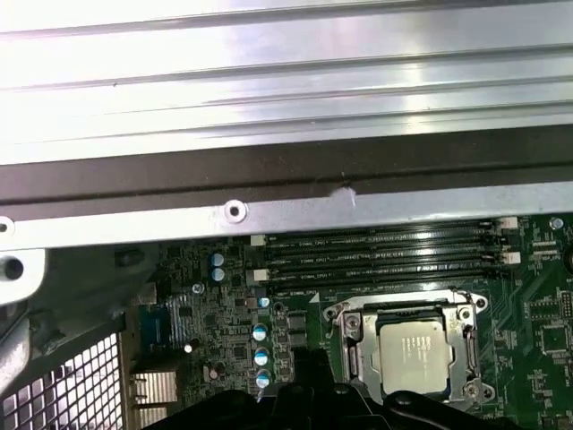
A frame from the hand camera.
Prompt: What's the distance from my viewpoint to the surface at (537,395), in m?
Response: 0.219 m

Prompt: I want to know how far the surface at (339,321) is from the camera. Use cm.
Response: 21.9 cm

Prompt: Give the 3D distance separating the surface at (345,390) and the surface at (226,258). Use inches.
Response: 5.1 in

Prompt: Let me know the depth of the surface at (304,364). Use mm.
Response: 131 mm

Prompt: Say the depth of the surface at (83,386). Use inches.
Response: 6.0 in

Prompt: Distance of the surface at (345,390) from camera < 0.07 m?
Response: nope

